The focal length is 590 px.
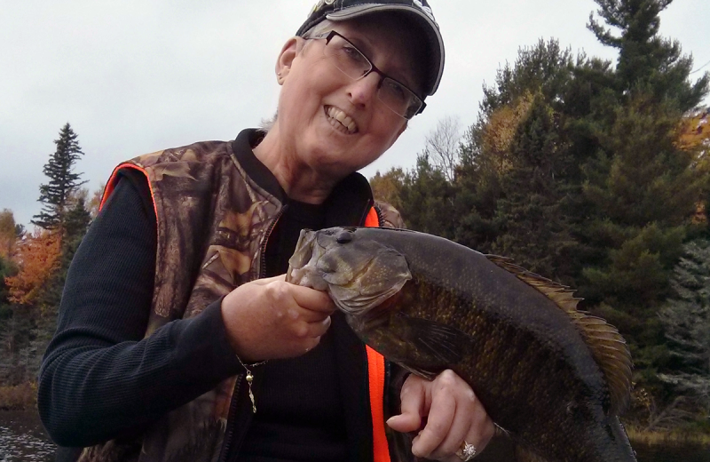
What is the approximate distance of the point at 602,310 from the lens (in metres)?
24.0

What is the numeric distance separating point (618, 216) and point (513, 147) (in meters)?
6.45

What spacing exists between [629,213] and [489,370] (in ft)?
87.5

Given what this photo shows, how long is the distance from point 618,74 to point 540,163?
695 centimetres

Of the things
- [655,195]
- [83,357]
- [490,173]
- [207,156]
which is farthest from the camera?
[490,173]

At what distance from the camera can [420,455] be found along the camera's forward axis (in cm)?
200

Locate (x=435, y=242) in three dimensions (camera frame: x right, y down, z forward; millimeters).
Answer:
(298, 41, 2205)

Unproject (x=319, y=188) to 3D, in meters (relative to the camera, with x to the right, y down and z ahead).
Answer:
(-0.17, -0.20, 2.88)

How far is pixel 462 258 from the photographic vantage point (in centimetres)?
217

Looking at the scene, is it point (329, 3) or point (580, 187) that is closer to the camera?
point (329, 3)

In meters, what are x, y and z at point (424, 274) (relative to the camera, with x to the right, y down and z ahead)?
(0.25, 0.16, 2.16)

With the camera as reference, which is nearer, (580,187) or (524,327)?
(524,327)

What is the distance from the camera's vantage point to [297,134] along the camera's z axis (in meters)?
2.64

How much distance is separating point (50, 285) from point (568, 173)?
32.0m

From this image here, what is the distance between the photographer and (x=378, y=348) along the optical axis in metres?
2.14

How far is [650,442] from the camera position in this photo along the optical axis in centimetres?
2145

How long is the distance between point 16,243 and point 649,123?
4923 cm

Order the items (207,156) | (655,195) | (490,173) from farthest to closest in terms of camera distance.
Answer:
(490,173) → (655,195) → (207,156)

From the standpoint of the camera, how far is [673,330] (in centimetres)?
2350

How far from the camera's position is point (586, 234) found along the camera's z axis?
27312 mm

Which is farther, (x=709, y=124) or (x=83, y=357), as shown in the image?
(x=709, y=124)

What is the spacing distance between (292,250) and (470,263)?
0.83m

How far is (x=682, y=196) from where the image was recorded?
26.1 m
